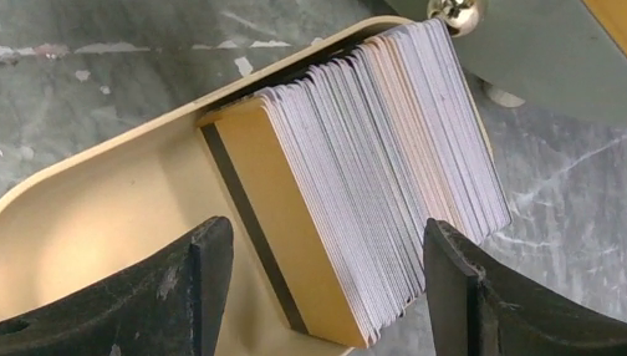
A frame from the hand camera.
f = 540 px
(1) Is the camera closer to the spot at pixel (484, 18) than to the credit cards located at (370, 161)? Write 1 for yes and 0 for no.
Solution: 0
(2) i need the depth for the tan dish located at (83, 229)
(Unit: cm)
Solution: 19 cm
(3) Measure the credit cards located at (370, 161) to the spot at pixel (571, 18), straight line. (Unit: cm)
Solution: 9 cm
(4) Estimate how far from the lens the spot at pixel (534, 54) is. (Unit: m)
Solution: 0.21 m
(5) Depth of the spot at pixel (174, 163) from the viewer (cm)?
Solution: 20 cm
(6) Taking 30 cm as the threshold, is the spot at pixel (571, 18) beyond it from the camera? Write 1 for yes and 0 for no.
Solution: 0
